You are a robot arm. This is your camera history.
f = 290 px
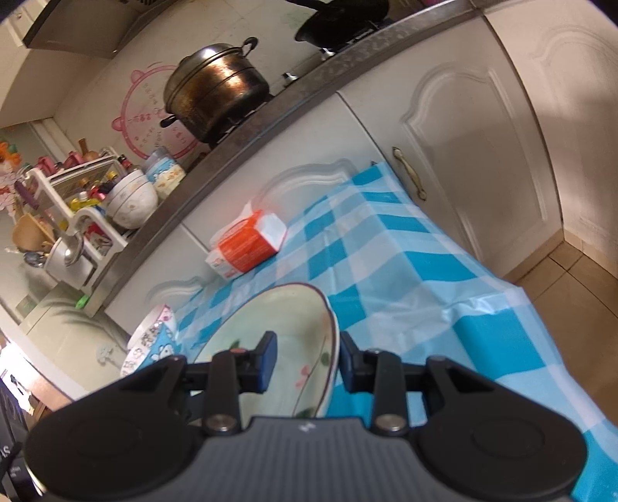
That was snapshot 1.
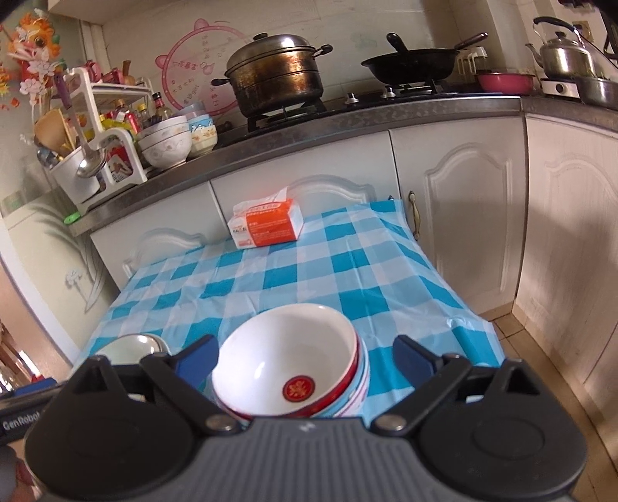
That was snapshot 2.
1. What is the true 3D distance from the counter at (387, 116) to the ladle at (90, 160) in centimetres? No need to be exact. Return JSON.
{"value_cm": 65}
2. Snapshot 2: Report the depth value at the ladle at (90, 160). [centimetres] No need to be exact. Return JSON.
{"value_cm": 47}
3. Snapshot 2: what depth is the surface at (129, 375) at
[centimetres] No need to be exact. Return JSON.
{"value_cm": 7}
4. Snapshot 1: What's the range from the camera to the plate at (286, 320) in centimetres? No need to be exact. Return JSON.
{"value_cm": 18}
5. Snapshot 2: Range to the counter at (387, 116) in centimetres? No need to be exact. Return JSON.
{"value_cm": 51}
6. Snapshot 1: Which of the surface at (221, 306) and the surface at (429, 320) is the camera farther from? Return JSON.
{"value": "surface at (221, 306)"}
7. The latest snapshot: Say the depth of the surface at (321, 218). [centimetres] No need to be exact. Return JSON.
{"value_cm": 60}
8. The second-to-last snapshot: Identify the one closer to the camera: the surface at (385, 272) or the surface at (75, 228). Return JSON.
{"value": "surface at (385, 272)"}
